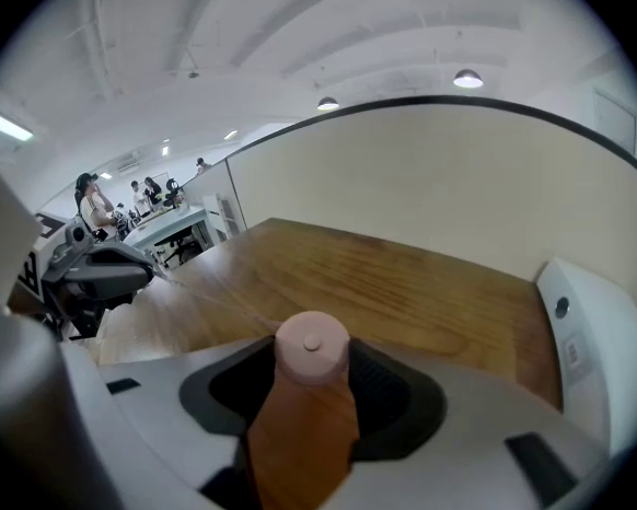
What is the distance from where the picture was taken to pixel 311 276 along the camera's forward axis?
27.6 cm

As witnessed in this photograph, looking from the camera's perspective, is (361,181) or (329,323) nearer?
(329,323)

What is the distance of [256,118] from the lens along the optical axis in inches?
124.71

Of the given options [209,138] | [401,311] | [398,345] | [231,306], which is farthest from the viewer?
[209,138]

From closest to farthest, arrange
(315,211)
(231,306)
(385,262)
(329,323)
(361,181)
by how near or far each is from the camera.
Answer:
(329,323)
(231,306)
(385,262)
(361,181)
(315,211)

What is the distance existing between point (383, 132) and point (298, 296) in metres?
0.31

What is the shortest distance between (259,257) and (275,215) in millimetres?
261

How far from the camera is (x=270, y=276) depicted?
29.0 centimetres

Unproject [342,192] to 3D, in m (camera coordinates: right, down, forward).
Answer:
(0.053, -0.140, 0.353)

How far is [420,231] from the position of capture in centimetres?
28.0

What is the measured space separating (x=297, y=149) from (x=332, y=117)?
123 mm

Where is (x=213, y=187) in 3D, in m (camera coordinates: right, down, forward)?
(-0.627, -0.408, 0.852)

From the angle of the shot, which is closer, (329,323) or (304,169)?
(329,323)

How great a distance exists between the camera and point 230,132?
320.3 centimetres

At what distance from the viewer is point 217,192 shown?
2.758 feet

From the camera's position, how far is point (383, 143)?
0.25m

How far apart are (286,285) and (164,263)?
2802 mm

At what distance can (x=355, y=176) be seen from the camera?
315 mm

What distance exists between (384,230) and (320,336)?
0.947ft

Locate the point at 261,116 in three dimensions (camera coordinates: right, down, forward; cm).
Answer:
(-137.8, -337.9, 319.2)

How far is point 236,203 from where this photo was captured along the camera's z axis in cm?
73.8

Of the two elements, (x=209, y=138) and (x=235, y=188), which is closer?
(x=235, y=188)

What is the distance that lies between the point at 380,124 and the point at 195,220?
1238mm
